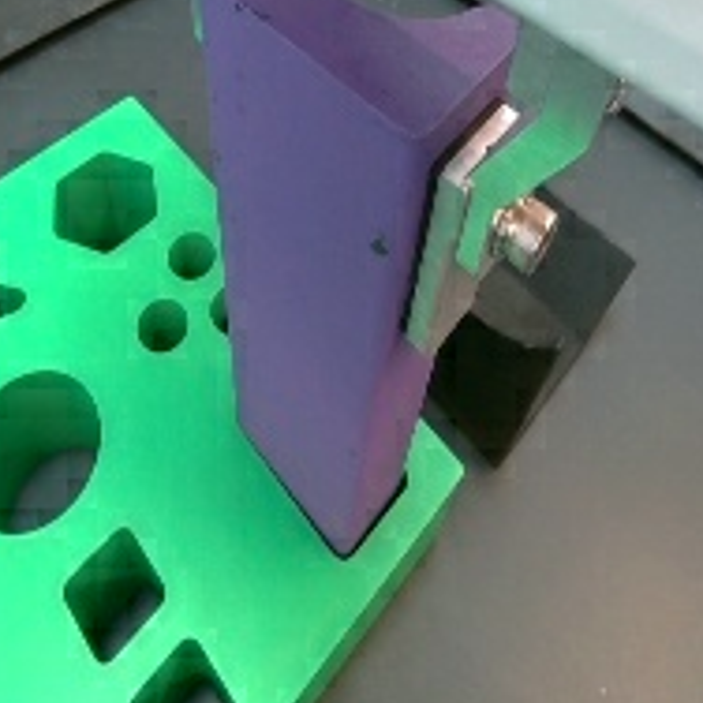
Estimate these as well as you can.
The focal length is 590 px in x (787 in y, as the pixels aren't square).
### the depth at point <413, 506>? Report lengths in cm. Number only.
21.4

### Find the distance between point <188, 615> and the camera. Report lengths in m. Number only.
0.189

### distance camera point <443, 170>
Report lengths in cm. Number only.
10.8

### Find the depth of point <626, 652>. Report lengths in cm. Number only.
25.3

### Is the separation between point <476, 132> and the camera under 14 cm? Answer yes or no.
Yes.

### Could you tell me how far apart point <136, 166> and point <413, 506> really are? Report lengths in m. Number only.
0.182

